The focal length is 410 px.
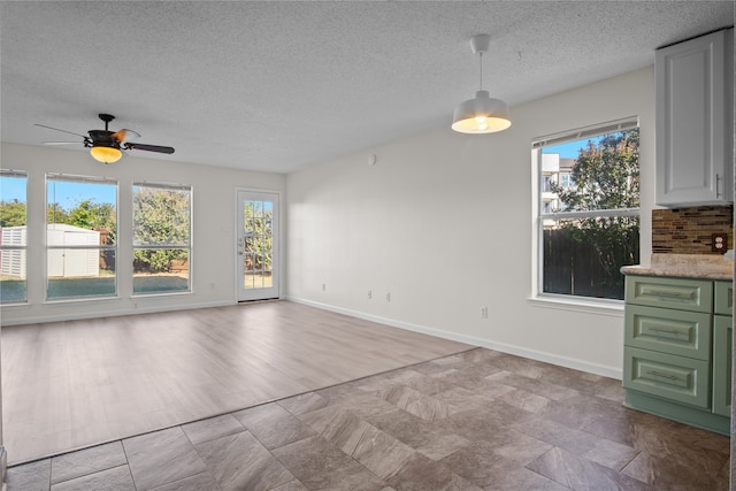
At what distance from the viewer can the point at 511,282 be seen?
14.2ft

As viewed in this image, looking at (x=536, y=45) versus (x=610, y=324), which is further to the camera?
(x=610, y=324)

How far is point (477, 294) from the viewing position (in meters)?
4.65

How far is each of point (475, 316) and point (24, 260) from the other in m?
6.30

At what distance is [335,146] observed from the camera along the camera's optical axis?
6074 mm

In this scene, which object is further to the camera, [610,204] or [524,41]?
[610,204]

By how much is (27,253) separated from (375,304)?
16.7ft

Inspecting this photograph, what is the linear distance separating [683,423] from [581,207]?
6.55 ft

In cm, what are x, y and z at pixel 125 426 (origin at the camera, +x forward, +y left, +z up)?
(265, 157, -117)

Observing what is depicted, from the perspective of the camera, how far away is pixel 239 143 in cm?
584

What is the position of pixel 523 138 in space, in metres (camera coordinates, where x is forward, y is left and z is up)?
(4.20, -1.60, 1.10)

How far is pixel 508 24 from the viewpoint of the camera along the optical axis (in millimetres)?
2678

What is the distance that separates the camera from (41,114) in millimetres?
4465

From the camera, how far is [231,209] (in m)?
7.79

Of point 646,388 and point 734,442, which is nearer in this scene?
point 734,442

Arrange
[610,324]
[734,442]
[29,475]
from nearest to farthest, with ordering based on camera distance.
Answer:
[734,442] < [29,475] < [610,324]

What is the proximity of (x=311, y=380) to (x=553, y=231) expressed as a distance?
2786mm

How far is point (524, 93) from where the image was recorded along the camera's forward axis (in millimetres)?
3922

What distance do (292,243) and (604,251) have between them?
581 cm

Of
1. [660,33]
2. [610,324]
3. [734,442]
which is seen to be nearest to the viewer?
[734,442]

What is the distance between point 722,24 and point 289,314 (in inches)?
236

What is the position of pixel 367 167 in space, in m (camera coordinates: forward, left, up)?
(6.30, 0.01, 1.21)

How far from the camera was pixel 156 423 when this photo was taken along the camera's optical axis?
8.80ft
